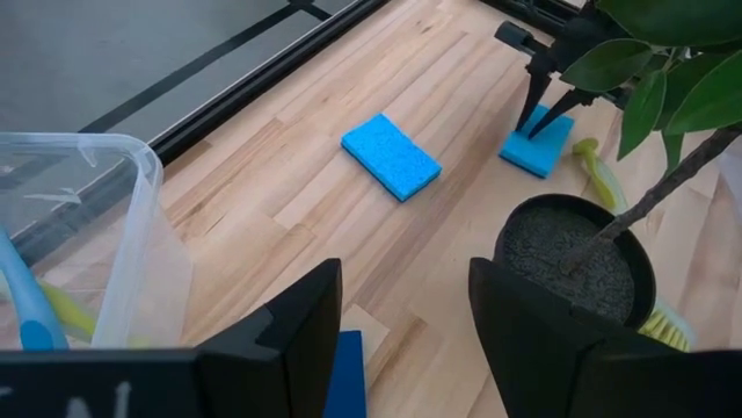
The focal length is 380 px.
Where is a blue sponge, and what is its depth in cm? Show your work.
Position in the image: (379, 145)
Endpoints: (360, 126), (422, 186)
Span in the image = √((422 − 360)² + (186 − 126)²) = 86 px
True span ≈ 10.2 cm
Depth = focal length × true span / span in the image = 380 × 10.2 / 86 = 45.1 cm
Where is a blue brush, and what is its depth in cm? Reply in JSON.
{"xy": [39, 329], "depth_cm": 23.9}
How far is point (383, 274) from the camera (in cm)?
36.7
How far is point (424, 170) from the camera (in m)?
0.42
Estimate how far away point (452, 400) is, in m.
0.32
